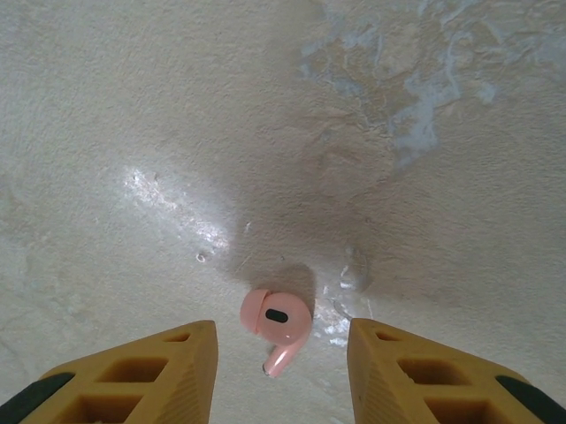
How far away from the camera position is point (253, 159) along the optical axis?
100 mm

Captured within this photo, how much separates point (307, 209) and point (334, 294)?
0.094ft

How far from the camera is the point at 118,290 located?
0.405ft

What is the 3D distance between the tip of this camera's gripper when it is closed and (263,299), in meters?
0.02

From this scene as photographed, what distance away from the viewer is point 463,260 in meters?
0.10

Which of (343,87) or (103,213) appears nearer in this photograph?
(343,87)

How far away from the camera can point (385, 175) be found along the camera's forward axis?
95mm

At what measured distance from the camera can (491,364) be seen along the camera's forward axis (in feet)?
0.22

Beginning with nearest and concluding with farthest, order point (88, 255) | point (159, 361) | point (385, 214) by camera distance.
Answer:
1. point (159, 361)
2. point (385, 214)
3. point (88, 255)

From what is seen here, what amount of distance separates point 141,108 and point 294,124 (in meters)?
0.04

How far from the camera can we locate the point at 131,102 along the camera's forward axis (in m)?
0.10

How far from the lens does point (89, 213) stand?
0.12 metres

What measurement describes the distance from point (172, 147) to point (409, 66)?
0.225 ft

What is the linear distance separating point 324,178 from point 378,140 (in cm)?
1.8

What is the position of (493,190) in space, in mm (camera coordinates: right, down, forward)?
(56, -5, 91)

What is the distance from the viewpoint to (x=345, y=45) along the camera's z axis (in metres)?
0.09

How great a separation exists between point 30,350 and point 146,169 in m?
0.10

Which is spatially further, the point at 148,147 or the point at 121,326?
the point at 121,326

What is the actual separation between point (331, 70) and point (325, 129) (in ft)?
0.05

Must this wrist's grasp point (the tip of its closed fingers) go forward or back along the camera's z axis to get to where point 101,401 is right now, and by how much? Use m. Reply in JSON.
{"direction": "back", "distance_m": 0.034}

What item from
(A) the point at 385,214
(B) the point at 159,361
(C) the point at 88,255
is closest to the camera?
(B) the point at 159,361

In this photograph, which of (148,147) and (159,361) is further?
(148,147)

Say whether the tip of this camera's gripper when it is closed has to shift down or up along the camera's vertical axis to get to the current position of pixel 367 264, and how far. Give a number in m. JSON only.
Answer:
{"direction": "up", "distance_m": 0.018}

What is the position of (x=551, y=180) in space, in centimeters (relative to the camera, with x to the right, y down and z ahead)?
(6.8, -0.7, 8.7)

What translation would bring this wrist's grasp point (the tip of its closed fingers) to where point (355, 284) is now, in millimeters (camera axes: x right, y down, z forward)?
(22, -11, 12)

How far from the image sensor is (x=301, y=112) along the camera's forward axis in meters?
0.09

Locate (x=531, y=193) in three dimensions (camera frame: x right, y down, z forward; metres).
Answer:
(0.065, -0.004, 0.089)
